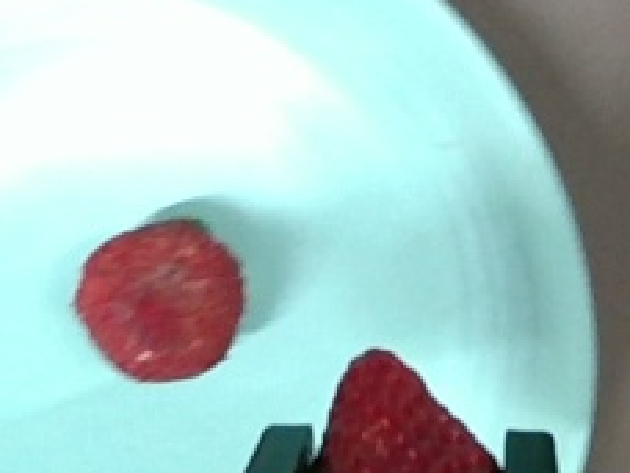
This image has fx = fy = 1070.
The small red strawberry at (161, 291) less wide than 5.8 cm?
yes
